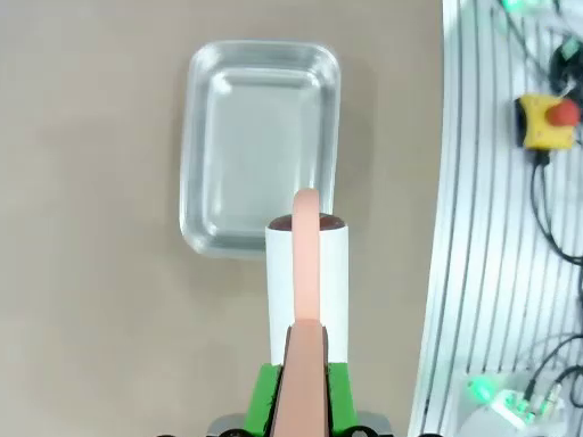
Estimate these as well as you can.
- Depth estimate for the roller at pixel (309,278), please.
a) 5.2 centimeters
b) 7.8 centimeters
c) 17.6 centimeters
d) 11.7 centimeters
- c
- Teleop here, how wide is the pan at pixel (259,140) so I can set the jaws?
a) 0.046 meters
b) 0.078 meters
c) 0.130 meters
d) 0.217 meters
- c
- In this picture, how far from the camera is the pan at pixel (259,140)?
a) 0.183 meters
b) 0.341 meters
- b
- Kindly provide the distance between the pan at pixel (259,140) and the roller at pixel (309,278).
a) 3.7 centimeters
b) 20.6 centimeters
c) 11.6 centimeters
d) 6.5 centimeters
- b
